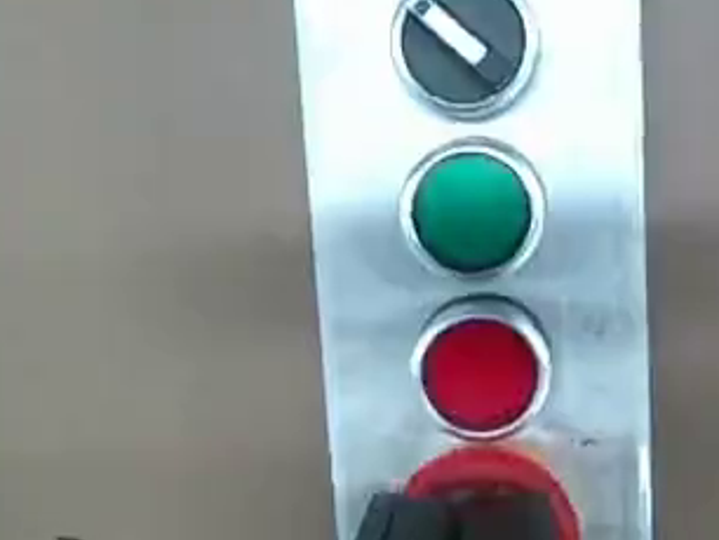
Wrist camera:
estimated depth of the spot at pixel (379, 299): 0.193 meters
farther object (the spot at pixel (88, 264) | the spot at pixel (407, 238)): the spot at pixel (88, 264)
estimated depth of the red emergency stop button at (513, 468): 0.181 meters
